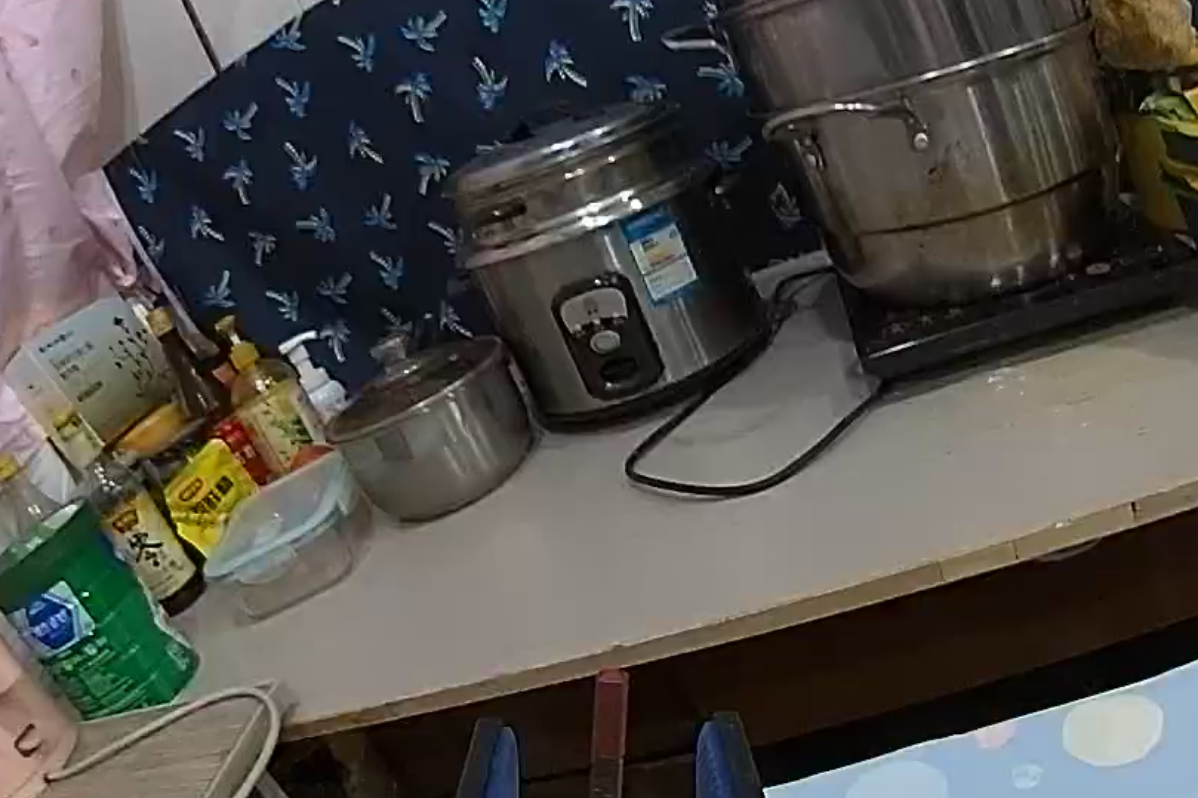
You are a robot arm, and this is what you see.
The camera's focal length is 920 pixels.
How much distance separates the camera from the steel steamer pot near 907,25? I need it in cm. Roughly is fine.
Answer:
53
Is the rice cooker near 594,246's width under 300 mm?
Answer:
yes
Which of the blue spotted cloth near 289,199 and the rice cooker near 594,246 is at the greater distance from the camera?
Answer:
blue spotted cloth
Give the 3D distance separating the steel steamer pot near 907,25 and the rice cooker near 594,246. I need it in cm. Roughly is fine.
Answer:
32
